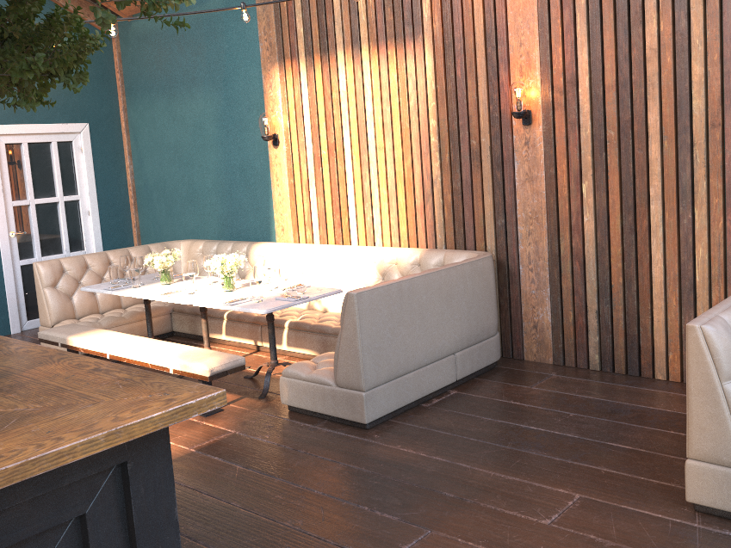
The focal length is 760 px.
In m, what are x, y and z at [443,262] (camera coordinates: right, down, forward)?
(0.62, -0.09, 5.97)

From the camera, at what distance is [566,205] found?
5.39 metres

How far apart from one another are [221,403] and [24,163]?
6.98 m

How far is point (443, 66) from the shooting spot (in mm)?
5890

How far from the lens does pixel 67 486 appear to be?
217 centimetres

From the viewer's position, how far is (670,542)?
10.3ft

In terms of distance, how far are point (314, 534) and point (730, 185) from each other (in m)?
3.24

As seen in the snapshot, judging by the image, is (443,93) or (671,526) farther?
(443,93)

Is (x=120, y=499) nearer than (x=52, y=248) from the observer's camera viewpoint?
Yes

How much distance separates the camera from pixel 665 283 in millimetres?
5053

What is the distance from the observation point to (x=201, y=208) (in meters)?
8.38

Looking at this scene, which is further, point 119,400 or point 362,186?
point 362,186

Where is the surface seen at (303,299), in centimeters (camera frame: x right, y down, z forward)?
(-44, 18, 541)

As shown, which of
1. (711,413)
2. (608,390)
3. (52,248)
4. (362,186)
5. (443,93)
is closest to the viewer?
(711,413)

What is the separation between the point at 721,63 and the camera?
4554 millimetres

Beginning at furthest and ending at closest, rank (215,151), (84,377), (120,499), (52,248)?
(52,248) > (215,151) > (84,377) > (120,499)

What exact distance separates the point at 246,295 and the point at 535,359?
2.24 m

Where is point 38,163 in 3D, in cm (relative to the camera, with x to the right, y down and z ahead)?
(-358, -122, 843)

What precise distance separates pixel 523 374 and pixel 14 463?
415 cm

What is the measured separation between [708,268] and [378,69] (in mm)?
3084

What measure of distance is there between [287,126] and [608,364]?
3.67m

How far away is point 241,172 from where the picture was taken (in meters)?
7.83

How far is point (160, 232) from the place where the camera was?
898 centimetres
